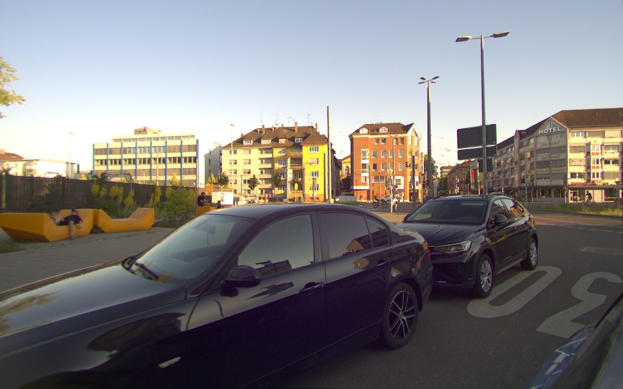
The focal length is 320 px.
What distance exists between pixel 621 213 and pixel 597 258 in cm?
1725

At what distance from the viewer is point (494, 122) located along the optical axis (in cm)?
1514

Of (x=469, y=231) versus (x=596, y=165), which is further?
(x=596, y=165)

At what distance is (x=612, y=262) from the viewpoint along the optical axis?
6.65 meters

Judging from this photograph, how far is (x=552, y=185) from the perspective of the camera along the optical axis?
2994 inches

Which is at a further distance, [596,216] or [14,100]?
[14,100]

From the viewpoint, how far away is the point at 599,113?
7567 cm

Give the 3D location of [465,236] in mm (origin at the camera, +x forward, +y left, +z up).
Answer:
(4702, -2304, -641)

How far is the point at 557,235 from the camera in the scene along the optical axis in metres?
11.6

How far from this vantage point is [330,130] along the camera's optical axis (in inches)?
1336

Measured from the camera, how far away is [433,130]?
36740 millimetres

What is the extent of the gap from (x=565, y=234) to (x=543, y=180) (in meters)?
81.7

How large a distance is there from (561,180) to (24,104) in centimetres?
9521

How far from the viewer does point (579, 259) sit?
710cm

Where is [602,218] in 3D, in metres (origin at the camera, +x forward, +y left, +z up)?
(18.12, -16.62, -1.51)

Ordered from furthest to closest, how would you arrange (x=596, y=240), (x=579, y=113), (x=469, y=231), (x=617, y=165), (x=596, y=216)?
(x=579, y=113)
(x=617, y=165)
(x=596, y=216)
(x=596, y=240)
(x=469, y=231)

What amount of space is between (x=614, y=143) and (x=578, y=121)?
398 inches

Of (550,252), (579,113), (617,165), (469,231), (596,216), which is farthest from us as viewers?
(579,113)

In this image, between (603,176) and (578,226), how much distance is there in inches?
3090

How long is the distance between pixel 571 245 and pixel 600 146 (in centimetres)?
8636

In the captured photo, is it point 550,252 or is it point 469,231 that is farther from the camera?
point 550,252

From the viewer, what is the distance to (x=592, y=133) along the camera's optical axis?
2848 inches

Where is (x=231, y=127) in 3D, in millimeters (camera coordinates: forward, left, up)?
(39518, 9263, 7456)
